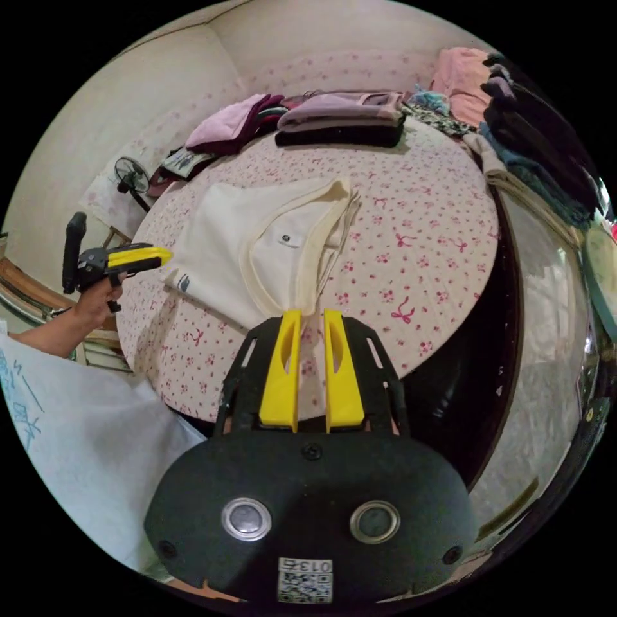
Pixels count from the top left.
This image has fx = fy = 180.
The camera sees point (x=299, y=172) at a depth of 40 cm.
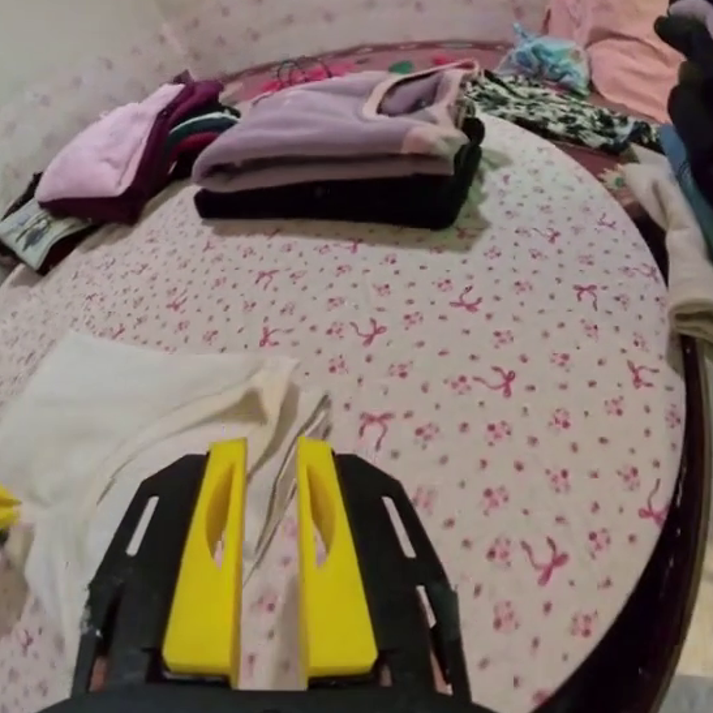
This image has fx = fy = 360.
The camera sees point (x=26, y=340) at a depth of 53 cm.
